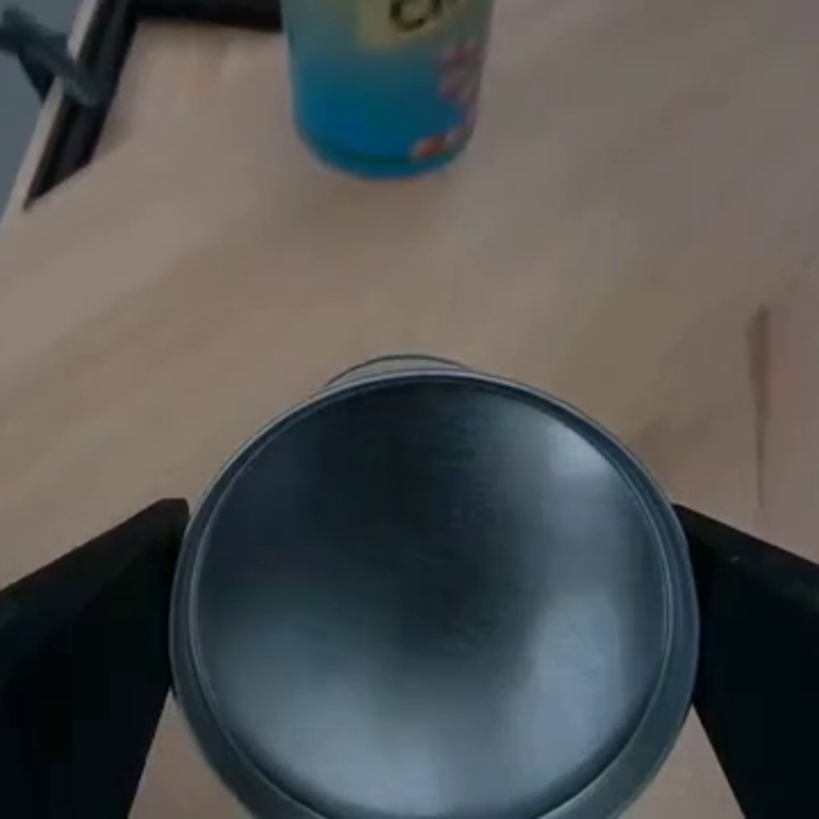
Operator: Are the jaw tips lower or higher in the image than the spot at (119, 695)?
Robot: Higher
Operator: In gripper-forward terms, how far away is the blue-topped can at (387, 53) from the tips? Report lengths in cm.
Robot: 13.5cm
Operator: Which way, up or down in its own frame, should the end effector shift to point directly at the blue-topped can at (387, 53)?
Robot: Up
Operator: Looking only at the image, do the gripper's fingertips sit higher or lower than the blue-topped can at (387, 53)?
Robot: Lower
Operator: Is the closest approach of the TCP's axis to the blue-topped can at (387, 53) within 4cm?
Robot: No
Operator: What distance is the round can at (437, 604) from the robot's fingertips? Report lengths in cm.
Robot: 1.7cm
